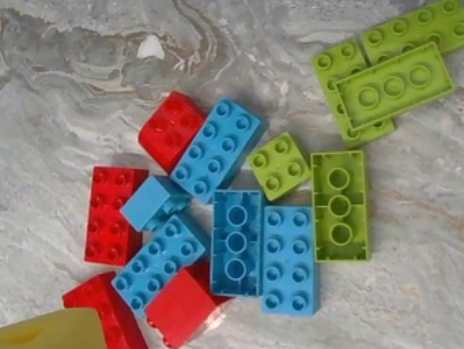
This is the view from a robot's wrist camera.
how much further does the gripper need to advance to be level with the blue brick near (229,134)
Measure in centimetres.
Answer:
About 23.3 centimetres.
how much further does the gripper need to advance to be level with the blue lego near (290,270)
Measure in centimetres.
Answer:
About 18.0 centimetres.
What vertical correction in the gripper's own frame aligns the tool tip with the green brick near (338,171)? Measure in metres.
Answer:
Shift 0.087 metres down.
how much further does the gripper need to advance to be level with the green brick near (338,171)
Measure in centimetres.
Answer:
About 20.7 centimetres.
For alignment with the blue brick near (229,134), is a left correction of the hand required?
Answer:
Yes
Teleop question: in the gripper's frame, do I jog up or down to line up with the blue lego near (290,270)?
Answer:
In the end effector's frame, pointing straight at the blue lego near (290,270) requires the gripper to move down.
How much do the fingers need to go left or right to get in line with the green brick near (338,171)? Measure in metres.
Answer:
From here, 0.021 metres to the right.
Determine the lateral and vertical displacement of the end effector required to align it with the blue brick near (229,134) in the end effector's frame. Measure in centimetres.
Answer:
You'd move 4.6 centimetres to the left and 7.5 centimetres down.
